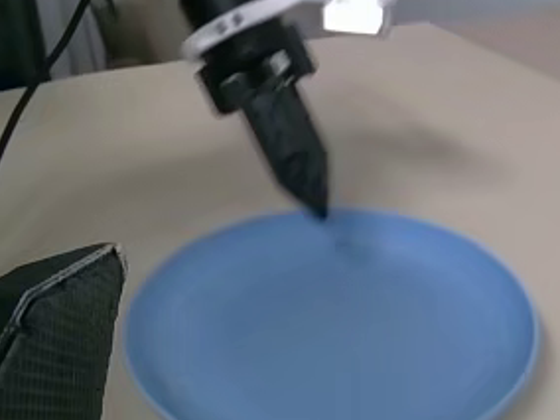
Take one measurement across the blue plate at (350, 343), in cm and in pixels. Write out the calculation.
Physical size ≈ 18.1 cm
Edges: (128, 361), (539, 328)
Size in the image = √((539 − 128)² + (361 − 328)²) = 412 px
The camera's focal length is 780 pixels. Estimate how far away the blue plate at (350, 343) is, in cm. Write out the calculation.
Depth = focal length × physical size ÷ size in the image = 780 × 18.1 ÷ 412 = 34.3 cm
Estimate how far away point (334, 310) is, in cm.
39.0
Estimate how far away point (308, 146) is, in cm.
40.7
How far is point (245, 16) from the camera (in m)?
0.406
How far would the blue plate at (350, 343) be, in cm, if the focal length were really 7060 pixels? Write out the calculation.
Depth = focal length × physical size ÷ size in the image = 7060 × 18.1 ÷ 412 = 310.2 cm
